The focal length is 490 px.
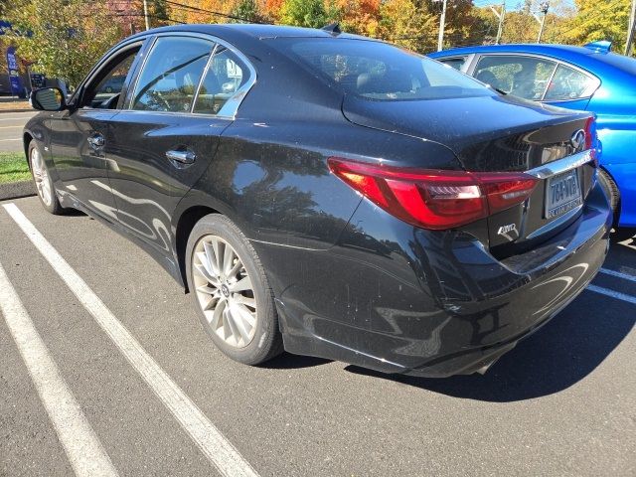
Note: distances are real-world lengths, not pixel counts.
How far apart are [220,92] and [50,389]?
67.5 inches

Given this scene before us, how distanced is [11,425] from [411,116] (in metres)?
2.18

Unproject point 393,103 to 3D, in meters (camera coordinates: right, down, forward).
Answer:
(0.33, -0.59, 2.13)

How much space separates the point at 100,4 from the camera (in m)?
15.3

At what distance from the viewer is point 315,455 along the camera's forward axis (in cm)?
199

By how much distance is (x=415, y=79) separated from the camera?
8.63 feet

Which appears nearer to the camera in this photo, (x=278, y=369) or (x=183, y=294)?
(x=278, y=369)

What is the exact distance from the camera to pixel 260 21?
133 feet

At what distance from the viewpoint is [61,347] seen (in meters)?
2.73

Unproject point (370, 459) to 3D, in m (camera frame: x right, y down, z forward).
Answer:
(0.21, 0.89, 1.96)

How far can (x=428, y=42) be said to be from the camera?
138ft

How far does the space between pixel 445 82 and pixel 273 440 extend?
6.70 feet

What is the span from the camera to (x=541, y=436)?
2.07 meters

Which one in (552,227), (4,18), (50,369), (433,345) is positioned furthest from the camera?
(4,18)

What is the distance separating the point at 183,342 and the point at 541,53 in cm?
388

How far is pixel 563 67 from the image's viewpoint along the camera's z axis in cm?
414

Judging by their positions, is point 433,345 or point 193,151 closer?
point 433,345

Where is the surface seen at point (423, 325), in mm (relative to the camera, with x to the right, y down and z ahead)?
(388, 318, 1778)

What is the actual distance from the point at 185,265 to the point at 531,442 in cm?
201

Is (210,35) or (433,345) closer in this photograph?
(433,345)

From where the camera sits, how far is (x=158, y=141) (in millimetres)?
2764

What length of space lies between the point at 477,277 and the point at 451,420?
2.66 feet

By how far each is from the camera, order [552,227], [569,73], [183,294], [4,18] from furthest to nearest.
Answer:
1. [4,18]
2. [569,73]
3. [183,294]
4. [552,227]
